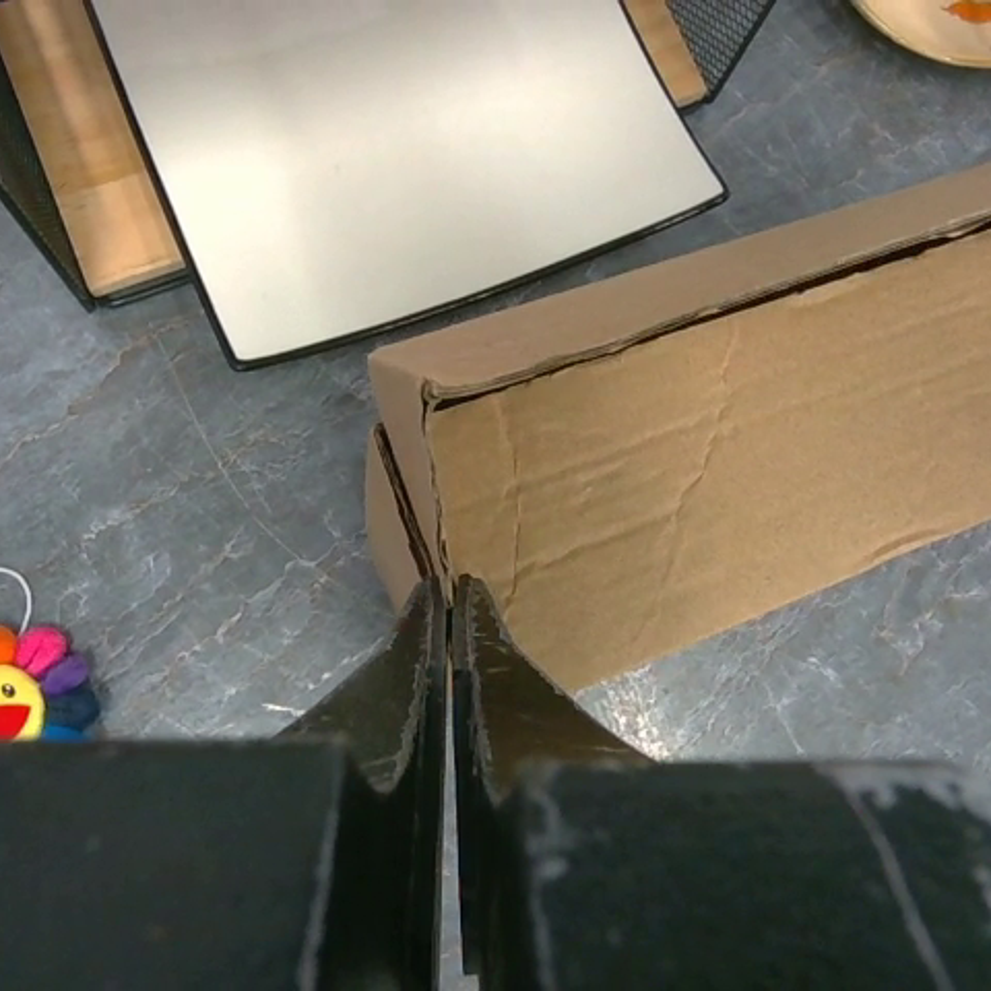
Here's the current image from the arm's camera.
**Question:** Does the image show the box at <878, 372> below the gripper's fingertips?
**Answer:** no

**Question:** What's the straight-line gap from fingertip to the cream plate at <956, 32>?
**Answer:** 424 mm

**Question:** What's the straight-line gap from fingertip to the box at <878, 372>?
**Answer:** 100 mm

